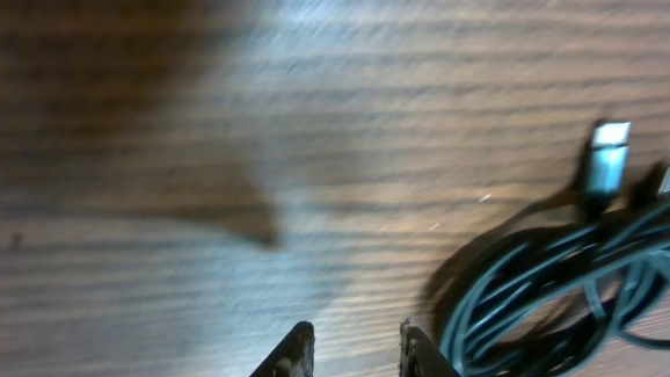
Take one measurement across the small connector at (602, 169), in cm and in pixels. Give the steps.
Actual size ≈ 1.3 cm
Endpoints: (585, 167), (623, 173)
Size in the image = √((623 - 585)² + (173 - 167)²) = 38 px
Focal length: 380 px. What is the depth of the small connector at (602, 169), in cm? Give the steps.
Distance = focal length × actual size / size in the image = 380 × 1.3 / 38 = 13.0 cm
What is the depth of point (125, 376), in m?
0.111
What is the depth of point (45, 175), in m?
0.077
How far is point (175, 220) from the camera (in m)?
0.092
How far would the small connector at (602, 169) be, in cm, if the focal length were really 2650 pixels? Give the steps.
Distance = focal length × actual size / size in the image = 2650 × 1.3 / 38 = 90.7 cm
